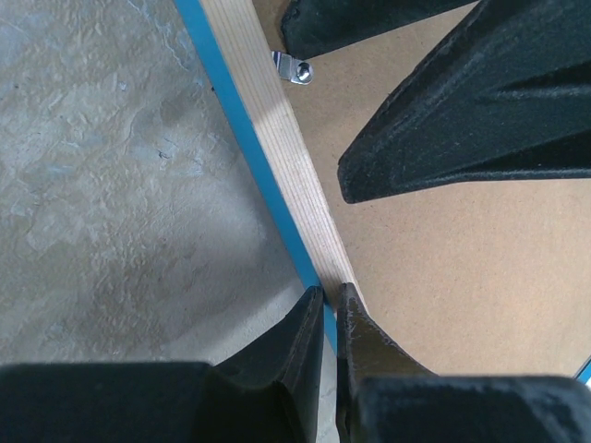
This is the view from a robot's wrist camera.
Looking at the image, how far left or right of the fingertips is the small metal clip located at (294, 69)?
left 1.2 centimetres
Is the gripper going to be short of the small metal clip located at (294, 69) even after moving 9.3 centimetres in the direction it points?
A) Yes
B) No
B)
